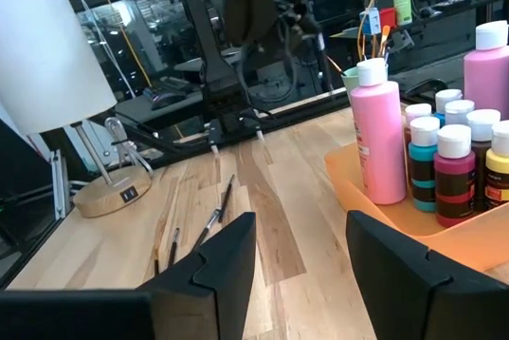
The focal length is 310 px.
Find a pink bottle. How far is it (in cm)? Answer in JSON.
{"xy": [375, 97], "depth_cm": 30.6}
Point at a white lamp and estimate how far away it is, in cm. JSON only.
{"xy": [29, 50], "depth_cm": 44.7}
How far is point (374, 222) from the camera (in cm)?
9.3
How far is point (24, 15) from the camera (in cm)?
43.3
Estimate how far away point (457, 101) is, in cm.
32.0
